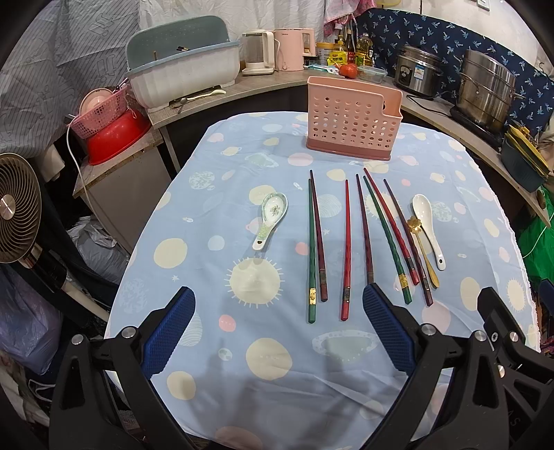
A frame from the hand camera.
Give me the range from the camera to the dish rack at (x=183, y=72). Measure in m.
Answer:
0.501m.
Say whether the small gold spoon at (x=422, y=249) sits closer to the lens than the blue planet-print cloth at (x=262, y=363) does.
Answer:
Nope.
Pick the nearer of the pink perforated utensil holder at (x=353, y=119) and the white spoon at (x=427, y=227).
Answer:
The white spoon.
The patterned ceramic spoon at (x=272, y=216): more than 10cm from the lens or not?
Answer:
Yep.
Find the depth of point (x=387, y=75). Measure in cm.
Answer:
105.2cm.
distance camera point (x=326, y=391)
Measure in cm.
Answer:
16.3cm.
